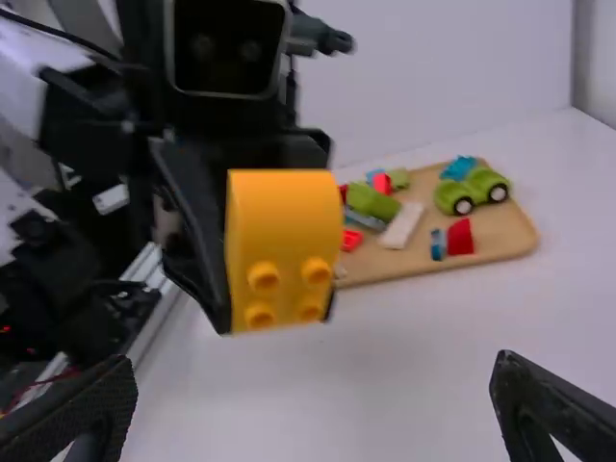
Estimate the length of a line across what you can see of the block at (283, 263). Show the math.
Real size ~ 4.9 cm
Edge pixels: (283, 170), (283, 326)
Size in pixels = 326 - 170 = 156 px
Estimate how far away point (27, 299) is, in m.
0.35
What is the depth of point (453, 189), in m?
0.52
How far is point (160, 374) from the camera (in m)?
0.45
